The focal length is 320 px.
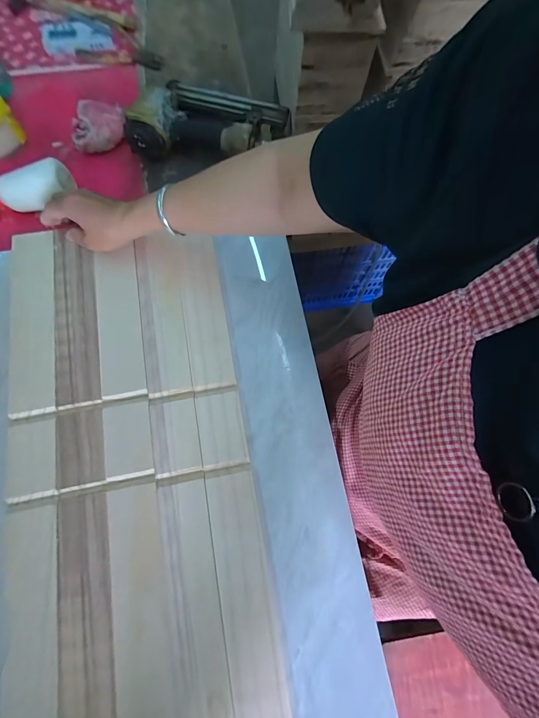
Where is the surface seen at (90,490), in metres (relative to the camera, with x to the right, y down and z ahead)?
(-0.213, 0.157, 0.379)

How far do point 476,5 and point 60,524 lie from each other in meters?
0.798

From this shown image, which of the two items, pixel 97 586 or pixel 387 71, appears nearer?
pixel 97 586

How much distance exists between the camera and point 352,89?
1.572 ft

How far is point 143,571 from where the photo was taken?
355 millimetres

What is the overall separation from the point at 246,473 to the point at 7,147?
2.114 feet

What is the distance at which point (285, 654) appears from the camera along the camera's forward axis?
0.344 meters

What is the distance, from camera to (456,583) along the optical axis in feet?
0.612

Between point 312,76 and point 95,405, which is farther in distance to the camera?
point 312,76

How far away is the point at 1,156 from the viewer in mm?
531

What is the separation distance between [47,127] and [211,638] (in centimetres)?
86.8

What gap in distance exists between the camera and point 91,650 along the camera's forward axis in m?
0.337

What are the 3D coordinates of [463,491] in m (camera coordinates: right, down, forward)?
(0.105, 0.072, 0.173)

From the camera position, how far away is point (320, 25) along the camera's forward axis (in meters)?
0.399

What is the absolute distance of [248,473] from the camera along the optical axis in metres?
0.389

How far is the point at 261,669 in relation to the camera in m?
0.337

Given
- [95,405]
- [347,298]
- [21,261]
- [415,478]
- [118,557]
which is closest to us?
[415,478]

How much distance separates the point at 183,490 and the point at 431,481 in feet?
0.956

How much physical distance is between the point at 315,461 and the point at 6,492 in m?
0.369

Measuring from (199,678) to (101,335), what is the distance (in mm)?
403

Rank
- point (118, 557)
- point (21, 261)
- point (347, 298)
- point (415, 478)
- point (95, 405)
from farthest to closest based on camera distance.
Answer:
point (347, 298)
point (21, 261)
point (95, 405)
point (118, 557)
point (415, 478)

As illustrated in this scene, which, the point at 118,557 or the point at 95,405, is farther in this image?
the point at 95,405

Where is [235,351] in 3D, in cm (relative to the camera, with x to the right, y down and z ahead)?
(-4.6, -1.1, 43.6)
